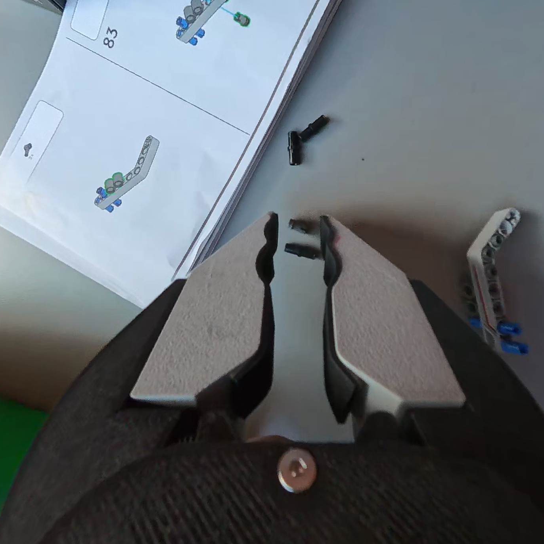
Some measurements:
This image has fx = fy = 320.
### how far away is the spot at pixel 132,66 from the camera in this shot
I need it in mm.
164

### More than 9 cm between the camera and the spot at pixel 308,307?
yes

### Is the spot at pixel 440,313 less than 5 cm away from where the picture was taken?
no

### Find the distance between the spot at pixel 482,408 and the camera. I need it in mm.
61

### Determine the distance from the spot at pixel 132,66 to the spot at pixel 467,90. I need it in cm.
16.9

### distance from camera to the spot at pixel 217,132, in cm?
15.8

